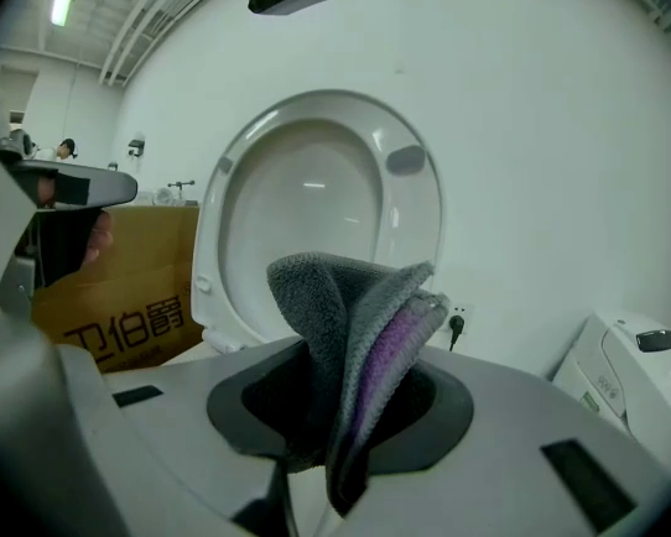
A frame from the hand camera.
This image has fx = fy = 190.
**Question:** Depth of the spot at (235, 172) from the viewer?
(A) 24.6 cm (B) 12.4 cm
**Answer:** A

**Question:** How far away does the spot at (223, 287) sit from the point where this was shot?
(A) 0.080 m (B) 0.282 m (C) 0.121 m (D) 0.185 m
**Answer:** B

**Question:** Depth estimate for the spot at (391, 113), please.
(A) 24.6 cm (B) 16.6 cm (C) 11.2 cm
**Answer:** B

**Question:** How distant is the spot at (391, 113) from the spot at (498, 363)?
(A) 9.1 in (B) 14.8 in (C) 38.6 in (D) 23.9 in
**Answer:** D

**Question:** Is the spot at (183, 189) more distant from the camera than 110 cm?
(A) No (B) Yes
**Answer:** A

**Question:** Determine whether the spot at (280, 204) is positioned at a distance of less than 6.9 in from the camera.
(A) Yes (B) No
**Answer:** B

